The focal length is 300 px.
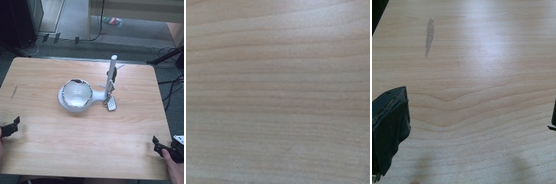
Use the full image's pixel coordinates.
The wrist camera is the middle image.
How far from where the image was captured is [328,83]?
0.139 metres

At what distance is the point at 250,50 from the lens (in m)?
0.153

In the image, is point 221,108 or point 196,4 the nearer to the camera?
point 221,108

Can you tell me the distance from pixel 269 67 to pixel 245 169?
0.051m

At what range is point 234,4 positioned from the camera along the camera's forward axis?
0.573 ft

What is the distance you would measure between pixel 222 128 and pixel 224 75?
2.9 centimetres

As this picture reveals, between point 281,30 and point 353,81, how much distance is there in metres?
0.048

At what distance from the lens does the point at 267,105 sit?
0.437ft

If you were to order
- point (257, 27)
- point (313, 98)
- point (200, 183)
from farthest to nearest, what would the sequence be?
1. point (257, 27)
2. point (313, 98)
3. point (200, 183)

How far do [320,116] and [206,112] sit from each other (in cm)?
4.9

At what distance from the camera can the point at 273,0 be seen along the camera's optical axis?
17.6 cm

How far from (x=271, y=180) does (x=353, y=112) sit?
4.5cm

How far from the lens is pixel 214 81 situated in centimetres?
14.2

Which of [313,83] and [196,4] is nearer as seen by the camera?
[313,83]

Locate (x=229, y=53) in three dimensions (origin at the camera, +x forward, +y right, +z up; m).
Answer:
(0.152, -0.025, 0.019)

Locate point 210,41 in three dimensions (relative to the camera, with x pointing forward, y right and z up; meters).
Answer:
(0.158, -0.036, 0.027)

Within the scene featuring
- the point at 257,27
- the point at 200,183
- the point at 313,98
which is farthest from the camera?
the point at 257,27

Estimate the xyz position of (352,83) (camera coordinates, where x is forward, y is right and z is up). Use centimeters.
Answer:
(13.9, 3.3, 0.4)

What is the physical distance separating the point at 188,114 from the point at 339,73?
0.235ft

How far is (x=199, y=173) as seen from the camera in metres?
0.116

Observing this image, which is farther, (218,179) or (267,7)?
(267,7)

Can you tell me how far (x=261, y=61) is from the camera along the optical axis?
5.83 inches

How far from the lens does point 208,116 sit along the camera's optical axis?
13.0 centimetres
